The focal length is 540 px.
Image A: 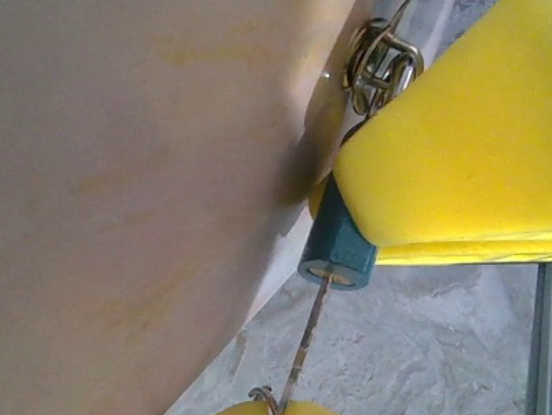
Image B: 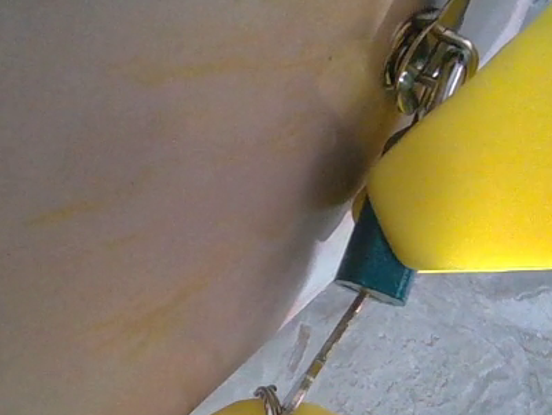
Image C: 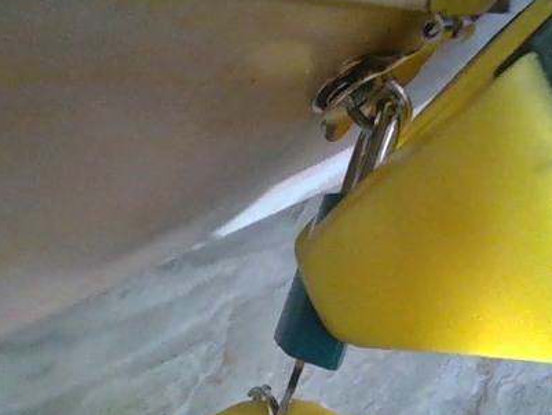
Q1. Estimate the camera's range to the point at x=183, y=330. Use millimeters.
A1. 147 mm.

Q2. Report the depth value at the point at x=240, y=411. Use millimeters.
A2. 85 mm.

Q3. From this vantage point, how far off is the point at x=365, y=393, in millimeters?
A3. 185 mm.

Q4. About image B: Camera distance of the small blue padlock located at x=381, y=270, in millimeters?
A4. 76 mm.

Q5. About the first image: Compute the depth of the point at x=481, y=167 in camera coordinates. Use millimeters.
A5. 66 mm.

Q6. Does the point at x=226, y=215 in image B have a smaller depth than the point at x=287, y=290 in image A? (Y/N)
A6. Y.

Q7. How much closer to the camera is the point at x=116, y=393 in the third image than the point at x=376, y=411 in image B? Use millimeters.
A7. 108 mm.

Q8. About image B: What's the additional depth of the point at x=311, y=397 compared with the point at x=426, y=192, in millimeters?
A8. 149 mm.

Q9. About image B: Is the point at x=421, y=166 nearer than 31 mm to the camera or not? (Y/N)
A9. N.

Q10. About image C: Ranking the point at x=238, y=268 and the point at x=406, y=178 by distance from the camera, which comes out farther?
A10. The point at x=238, y=268.

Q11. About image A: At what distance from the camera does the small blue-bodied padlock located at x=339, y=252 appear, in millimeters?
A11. 82 mm.

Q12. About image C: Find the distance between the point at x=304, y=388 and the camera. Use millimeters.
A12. 167 mm.

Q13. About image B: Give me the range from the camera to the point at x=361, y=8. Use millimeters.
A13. 68 mm.

